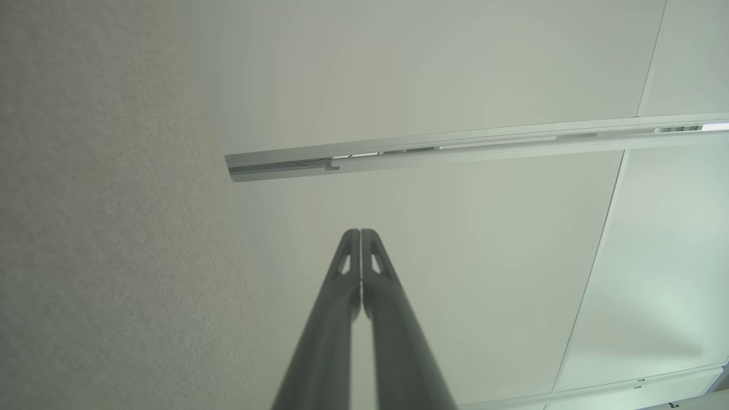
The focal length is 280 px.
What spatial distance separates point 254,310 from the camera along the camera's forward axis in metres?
0.373

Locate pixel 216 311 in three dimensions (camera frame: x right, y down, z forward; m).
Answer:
(-0.144, 0.093, 0.268)

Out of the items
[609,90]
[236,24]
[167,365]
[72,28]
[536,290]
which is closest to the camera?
[72,28]

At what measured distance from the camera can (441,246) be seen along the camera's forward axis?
2.645ft

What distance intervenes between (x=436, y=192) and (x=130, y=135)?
655 mm

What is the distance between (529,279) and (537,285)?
0.145 feet

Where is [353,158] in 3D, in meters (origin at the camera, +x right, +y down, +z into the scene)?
(-0.026, -0.143, 0.683)

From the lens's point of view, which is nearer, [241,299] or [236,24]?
[241,299]

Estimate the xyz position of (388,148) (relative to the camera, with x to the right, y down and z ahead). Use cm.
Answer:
(5.7, -16.3, 67.5)

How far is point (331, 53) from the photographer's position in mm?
575

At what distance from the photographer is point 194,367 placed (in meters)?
0.223

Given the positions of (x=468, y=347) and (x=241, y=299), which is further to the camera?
(x=468, y=347)

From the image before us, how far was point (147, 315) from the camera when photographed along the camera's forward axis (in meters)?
0.180

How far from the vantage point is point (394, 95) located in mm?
620

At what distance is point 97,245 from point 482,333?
1.063 m

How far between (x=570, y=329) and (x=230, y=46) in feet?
4.415

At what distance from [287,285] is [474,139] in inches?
25.62

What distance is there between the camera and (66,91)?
0.450ft

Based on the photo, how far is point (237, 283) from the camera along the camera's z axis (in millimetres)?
325

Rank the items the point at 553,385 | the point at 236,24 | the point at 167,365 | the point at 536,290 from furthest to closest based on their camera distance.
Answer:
the point at 553,385, the point at 536,290, the point at 236,24, the point at 167,365

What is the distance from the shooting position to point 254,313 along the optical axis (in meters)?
0.372

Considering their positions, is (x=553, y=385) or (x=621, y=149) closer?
(x=621, y=149)

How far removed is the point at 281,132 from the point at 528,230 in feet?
2.386
